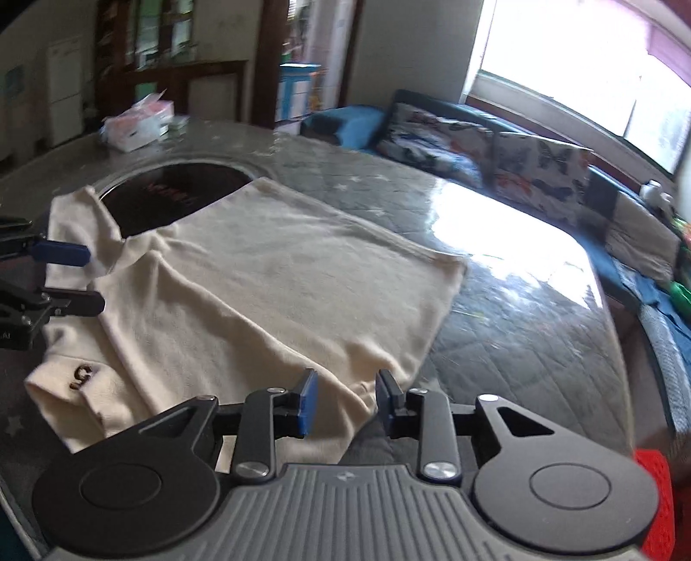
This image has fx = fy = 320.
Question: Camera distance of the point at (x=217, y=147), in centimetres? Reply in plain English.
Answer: In this image, the depth of the point at (x=217, y=147) is roughly 51.2 cm.

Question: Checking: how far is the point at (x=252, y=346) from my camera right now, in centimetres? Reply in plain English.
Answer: The z-distance from the camera to the point at (x=252, y=346) is 20.2 cm.

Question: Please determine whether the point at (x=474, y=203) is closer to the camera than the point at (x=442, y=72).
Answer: Yes

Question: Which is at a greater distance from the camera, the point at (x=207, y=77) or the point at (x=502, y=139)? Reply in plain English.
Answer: Looking at the point at (x=207, y=77) and the point at (x=502, y=139), the one further back is the point at (x=207, y=77).

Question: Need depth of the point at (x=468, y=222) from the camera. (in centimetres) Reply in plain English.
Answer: The point at (x=468, y=222) lies at roughly 42.2 cm from the camera.

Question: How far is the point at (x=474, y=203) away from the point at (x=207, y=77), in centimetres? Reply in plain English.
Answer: The distance of the point at (x=474, y=203) from the point at (x=207, y=77) is about 265.9 cm.

